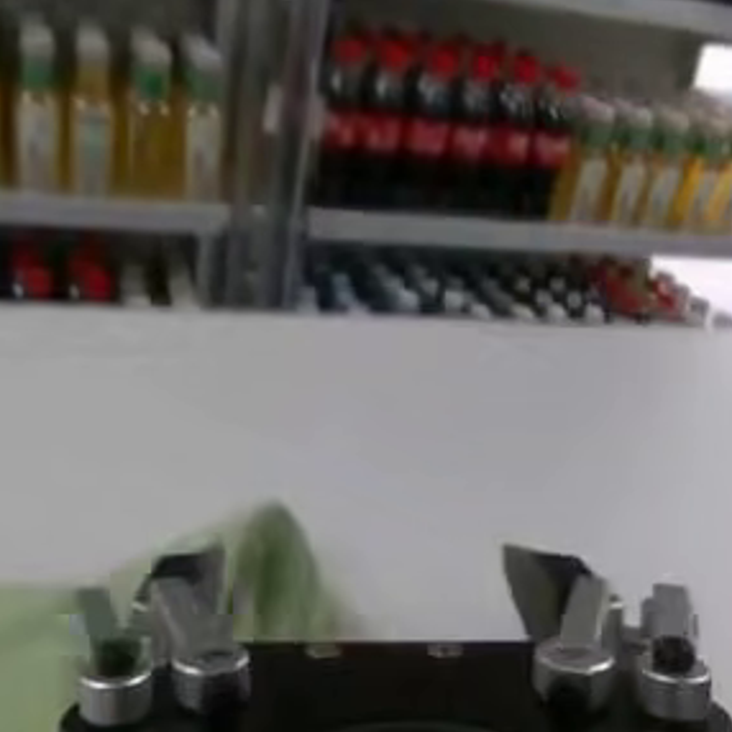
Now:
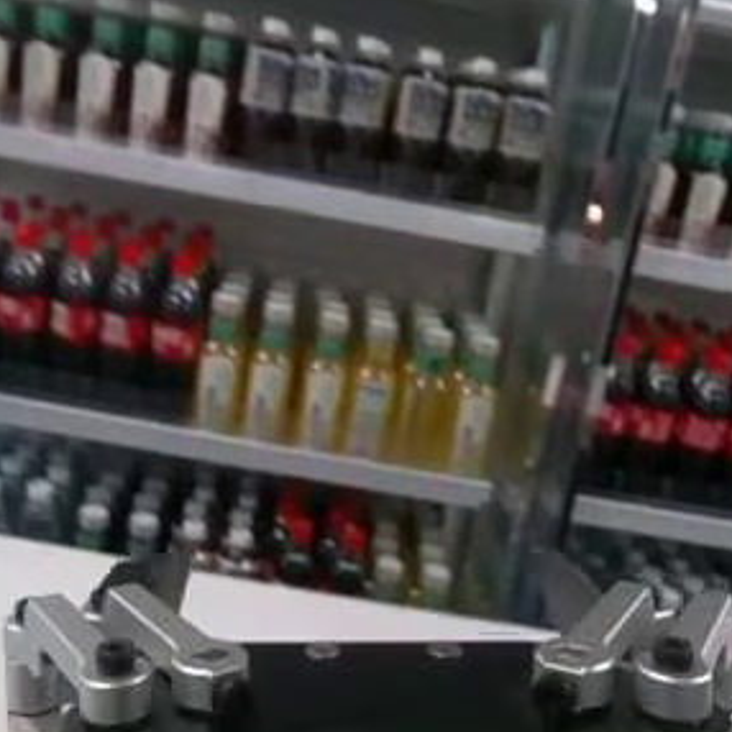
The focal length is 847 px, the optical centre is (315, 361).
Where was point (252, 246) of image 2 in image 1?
out of view
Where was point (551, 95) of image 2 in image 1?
out of view
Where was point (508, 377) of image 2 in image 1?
[238, 96]
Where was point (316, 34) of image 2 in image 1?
out of view
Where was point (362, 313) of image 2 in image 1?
[70, 35]
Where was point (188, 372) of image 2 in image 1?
out of view
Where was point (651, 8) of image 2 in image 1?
out of view
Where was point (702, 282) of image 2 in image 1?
out of view
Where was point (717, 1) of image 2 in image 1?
out of view
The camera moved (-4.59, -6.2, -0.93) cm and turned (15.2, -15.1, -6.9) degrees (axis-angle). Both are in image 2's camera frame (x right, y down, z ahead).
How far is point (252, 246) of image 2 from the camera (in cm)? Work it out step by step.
In image 1: out of view, so can't triangulate
Depth ≈ 143.1 cm
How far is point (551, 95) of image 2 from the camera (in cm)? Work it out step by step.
In image 1: out of view, so can't triangulate
Depth ≈ 115.3 cm
